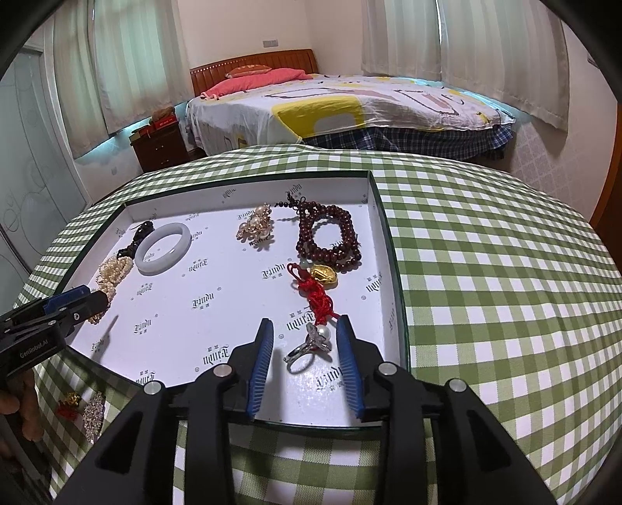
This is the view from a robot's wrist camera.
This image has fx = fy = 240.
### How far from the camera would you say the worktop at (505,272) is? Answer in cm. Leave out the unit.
15.2

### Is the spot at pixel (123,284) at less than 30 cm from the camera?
Yes

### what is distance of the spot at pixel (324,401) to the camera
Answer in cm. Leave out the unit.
11.3

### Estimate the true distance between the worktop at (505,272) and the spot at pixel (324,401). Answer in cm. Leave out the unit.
18.2

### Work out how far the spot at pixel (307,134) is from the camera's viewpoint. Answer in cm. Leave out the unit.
44.9

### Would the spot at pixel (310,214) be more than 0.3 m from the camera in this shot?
No

